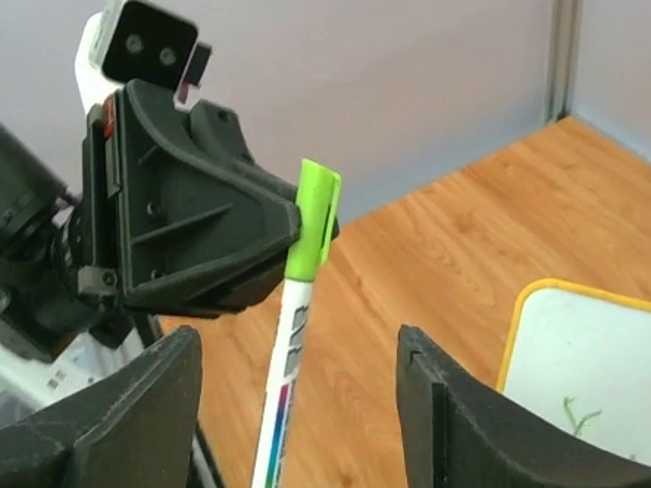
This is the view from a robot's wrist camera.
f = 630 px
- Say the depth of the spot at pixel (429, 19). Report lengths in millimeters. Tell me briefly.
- The distance from the camera to the spot at pixel (429, 19) is 842 mm.
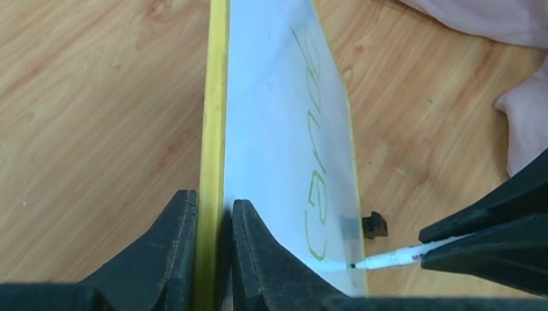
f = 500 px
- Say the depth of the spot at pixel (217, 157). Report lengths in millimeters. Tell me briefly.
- The distance from the camera to the spot at pixel (217, 157) is 145 mm.
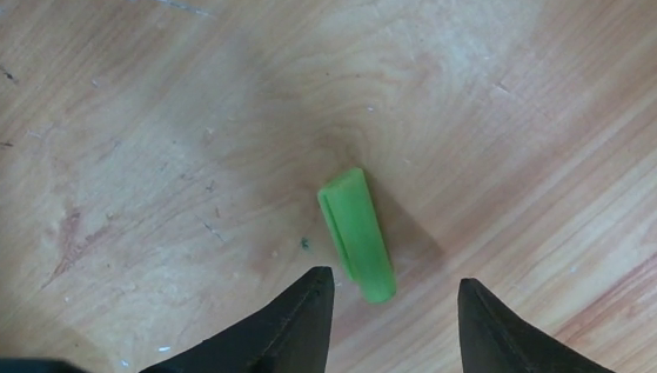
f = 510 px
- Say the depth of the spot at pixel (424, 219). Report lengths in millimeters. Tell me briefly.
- The distance from the camera to the spot at pixel (424, 219) is 154 mm.
